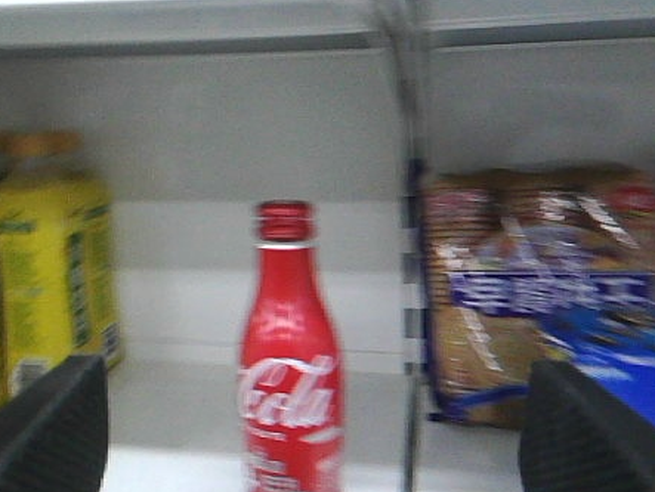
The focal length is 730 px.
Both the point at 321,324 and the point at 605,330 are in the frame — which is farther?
the point at 605,330

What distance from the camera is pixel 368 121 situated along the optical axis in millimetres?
614

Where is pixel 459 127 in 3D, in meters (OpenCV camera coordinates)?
(0.107, -0.097, 0.597)

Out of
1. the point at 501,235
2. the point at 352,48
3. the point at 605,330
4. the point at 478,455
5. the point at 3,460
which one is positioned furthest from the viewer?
the point at 352,48

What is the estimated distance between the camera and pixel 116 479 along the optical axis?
472 mm

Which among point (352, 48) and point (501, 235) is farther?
point (352, 48)

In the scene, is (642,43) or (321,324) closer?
(321,324)

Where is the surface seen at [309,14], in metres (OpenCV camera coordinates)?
(-0.008, -0.111, 0.347)

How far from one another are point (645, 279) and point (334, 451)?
27.5 centimetres

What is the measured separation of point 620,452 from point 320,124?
0.55m

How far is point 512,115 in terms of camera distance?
590mm

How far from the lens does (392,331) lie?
0.64 meters

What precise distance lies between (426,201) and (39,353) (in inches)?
12.47

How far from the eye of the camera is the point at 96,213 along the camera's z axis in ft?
2.06

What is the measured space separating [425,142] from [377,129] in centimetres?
4.2

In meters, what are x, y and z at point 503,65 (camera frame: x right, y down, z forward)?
(0.140, -0.144, 0.584)

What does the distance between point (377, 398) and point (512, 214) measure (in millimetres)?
183

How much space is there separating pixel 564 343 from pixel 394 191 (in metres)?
0.25

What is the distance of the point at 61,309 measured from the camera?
56.1 cm

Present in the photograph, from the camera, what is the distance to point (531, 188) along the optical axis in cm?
53.8

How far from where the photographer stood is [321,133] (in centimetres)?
62.2

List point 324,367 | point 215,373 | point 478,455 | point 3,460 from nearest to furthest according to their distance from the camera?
point 3,460 → point 324,367 → point 478,455 → point 215,373

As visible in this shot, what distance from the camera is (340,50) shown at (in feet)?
1.98
